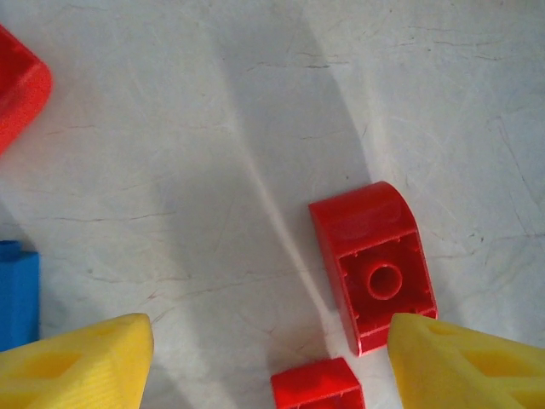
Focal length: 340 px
the rounded red lego at [372, 264] depth	118mm
deeper of point [342, 297] and point [486, 178]	point [486, 178]
point [131, 342] z distance from camera	80mm
